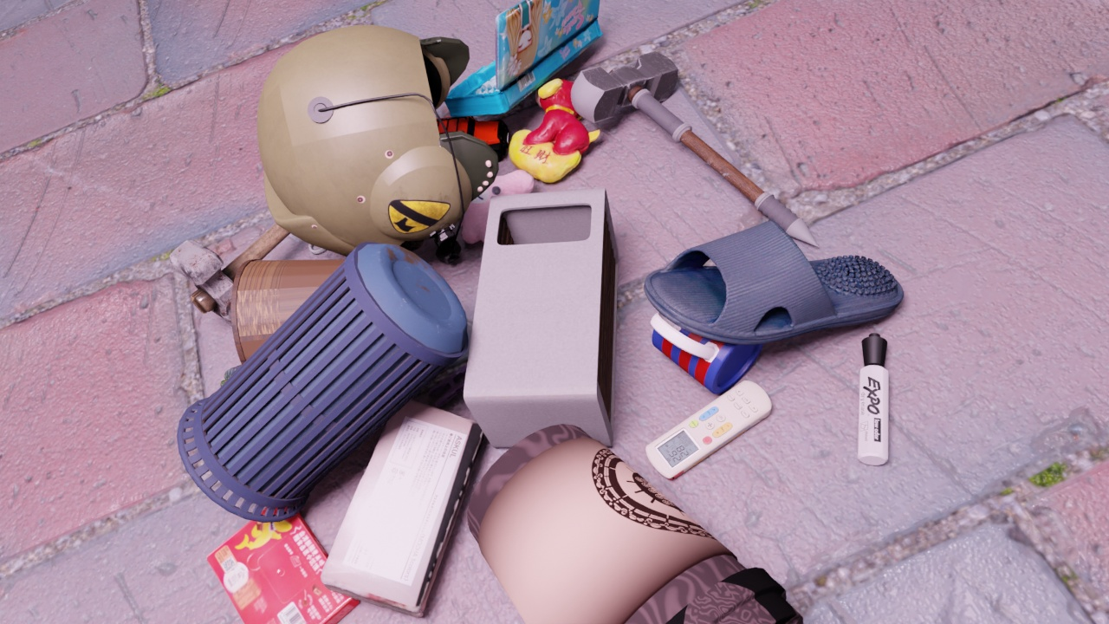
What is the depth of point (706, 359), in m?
0.696
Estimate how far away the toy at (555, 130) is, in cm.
94.6
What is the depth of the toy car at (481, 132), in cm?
97.3
